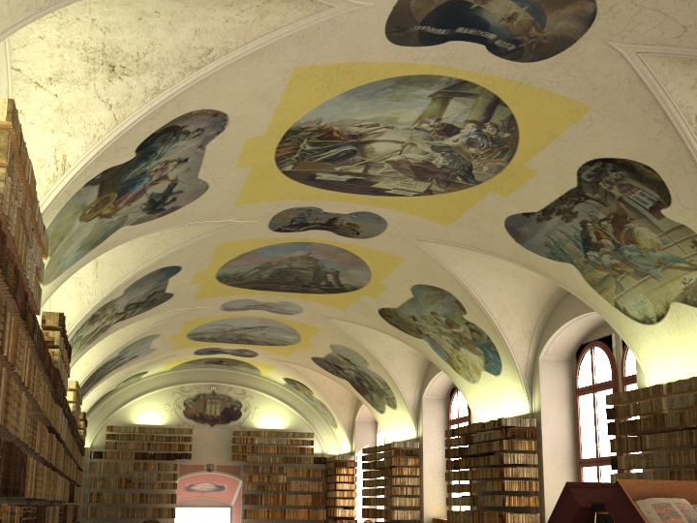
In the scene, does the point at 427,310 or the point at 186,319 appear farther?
the point at 186,319

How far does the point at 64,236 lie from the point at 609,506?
28.3ft

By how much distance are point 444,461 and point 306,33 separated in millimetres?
19543

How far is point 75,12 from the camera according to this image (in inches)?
355

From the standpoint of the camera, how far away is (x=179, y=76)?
1016 cm

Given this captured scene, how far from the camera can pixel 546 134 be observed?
13045 mm

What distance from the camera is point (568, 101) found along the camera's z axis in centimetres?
1213

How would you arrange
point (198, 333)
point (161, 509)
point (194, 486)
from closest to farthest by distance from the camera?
point (198, 333)
point (161, 509)
point (194, 486)

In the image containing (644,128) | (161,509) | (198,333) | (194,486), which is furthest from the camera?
(194,486)

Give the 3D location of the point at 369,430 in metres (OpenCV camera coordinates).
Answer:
(0.86, 6.94, 34.90)

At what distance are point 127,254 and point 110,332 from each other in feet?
17.6

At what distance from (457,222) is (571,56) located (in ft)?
19.4

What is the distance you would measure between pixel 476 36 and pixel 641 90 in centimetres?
236

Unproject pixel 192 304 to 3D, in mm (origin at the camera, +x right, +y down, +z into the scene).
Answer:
(-4323, 1193, 23609)

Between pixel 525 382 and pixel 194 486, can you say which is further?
pixel 194 486

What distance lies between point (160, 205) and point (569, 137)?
6567 millimetres

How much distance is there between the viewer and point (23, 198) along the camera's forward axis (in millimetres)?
7573

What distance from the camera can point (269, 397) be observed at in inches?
1428

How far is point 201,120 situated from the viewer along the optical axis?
11569 millimetres

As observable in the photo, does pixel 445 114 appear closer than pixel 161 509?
Yes

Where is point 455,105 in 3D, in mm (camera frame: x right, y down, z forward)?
(1549, -2260, 12676)

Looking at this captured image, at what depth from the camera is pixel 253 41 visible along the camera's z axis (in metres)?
10.0

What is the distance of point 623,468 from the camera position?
14.9 metres
